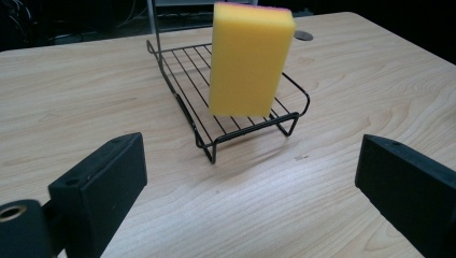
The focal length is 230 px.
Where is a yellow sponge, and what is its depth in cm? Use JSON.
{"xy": [254, 29], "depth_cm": 19.4}
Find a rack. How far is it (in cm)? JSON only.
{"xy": [184, 61], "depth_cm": 39.4}
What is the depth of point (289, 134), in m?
0.295
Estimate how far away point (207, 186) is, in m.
0.243
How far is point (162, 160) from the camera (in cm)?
25.8
